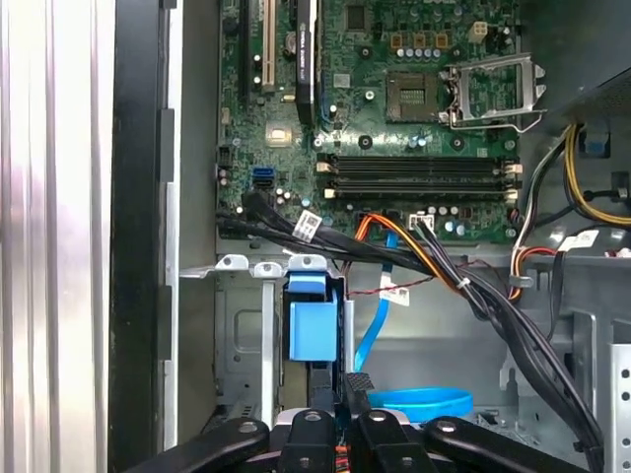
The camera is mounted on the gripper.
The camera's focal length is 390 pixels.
- Does the camera see the spot at pixel 98,396 at a greater distance than the spot at pixel 537,410?
- Yes.
- Checking: how far is the spot at pixel 247,219 from my camera right now?
- 29.1 cm.
- Find the distance between the spot at pixel 228,282 and the camera.
- 33.2 cm.
- The spot at pixel 498,283 — depth?
- 32.3 cm.
